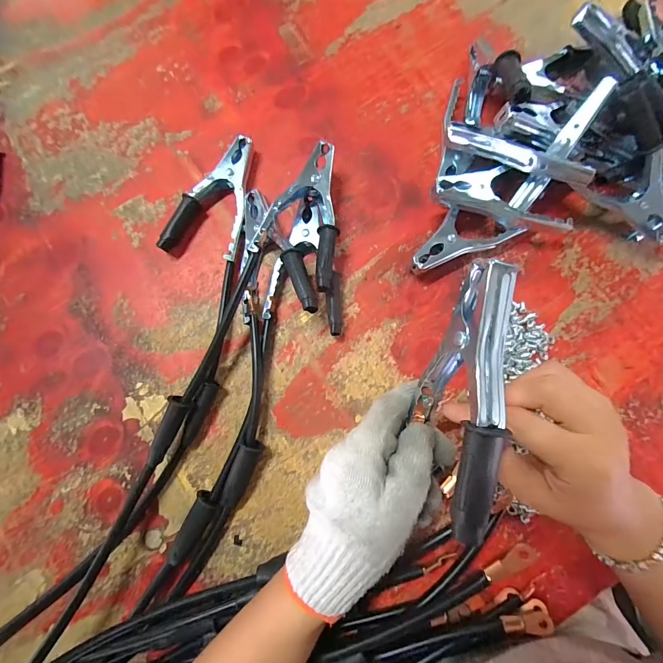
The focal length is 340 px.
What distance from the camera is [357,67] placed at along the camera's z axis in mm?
396

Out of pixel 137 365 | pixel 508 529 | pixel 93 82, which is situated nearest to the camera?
pixel 508 529

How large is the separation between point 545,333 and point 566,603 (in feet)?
0.79

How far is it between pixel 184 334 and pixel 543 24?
55.8cm

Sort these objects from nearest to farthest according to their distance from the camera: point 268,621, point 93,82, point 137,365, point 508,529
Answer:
point 268,621 → point 508,529 → point 137,365 → point 93,82

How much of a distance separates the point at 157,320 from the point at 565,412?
0.35m

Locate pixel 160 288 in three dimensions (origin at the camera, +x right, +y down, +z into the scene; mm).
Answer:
(-180, -45, 354)

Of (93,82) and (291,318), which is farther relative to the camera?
(93,82)

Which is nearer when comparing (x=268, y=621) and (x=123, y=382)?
(x=268, y=621)

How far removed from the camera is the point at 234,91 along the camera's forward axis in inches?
15.49

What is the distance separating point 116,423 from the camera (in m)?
0.33

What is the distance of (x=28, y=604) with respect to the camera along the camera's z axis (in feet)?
0.99

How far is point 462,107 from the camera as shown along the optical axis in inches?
14.77

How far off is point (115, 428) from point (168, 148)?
0.31 metres

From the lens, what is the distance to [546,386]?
0.18 meters

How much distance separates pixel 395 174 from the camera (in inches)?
14.54

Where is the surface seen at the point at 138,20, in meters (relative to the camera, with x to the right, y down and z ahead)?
(-0.238, -0.385, 0.415)

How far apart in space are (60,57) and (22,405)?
410mm

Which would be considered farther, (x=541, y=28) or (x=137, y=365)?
(x=541, y=28)

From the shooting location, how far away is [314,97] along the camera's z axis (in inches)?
15.40

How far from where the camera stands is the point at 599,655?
21.7 cm

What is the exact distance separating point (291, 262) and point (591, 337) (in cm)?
30.6

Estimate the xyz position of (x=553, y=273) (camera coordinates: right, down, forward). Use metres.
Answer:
(0.232, -0.061, 0.350)
